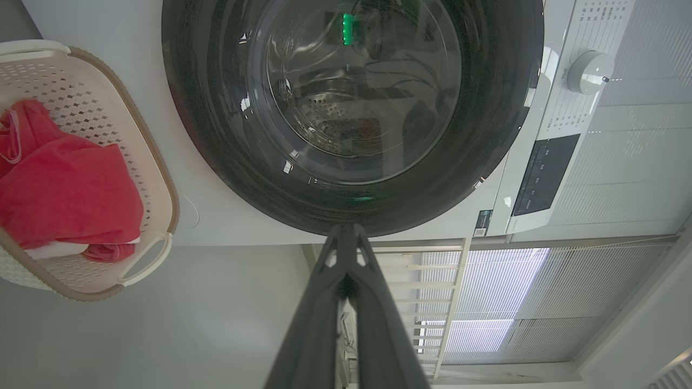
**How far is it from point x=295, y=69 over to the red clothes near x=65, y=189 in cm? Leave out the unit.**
33.1

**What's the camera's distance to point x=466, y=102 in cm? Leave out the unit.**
36.4

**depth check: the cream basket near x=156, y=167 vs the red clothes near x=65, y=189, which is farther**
cream basket

